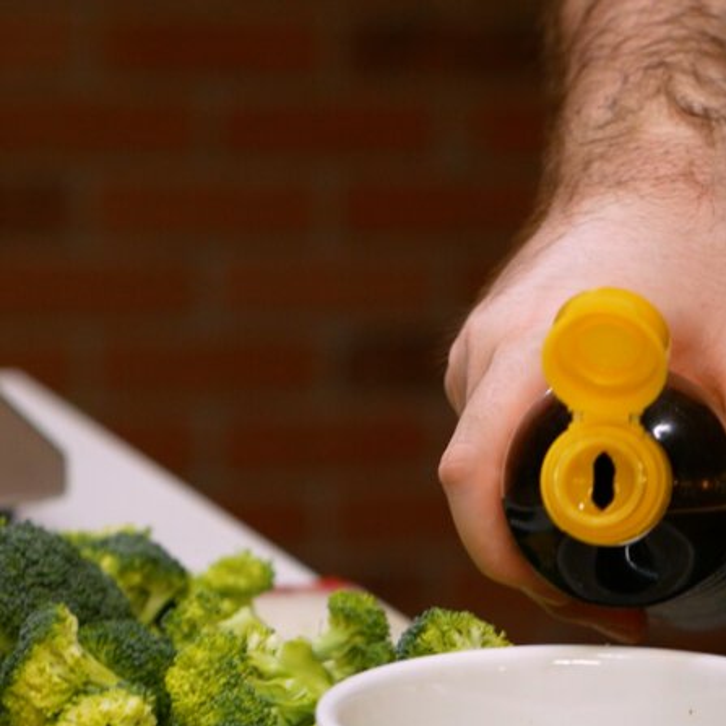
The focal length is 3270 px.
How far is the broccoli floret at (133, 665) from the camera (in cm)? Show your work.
Endpoints: (79, 627), (169, 716)
Real span: about 3.5 cm
Span in pixels = sqrt((169 - 79)^2 + (716 - 627)^2) = 127 px
Depth = focal length * real span / span in pixels = 3270 * 3.5 / 127 = 90.1 cm
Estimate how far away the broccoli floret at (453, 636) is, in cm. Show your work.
Endpoints: (395, 650), (507, 637)
Real span: about 3.0 cm
Span in pixels = sqrt((507 - 395)^2 + (650 - 637)^2) = 113 px
Depth = focal length * real span / span in pixels = 3270 * 3.0 / 113 = 86.8 cm
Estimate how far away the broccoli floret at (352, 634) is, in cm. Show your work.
Endpoints: (339, 588), (339, 680)
Real span: about 2.6 cm
Span in pixels = 680 - 588 = 92 px
Depth = focal length * real span / span in pixels = 3270 * 2.6 / 92 = 92.4 cm
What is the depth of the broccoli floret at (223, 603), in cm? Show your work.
Endpoints: (163, 632), (269, 561)
Real span: about 4.0 cm
Span in pixels = sqrt((269 - 163)^2 + (632 - 561)^2) = 128 px
Depth = focal length * real span / span in pixels = 3270 * 4.0 / 128 = 102.2 cm
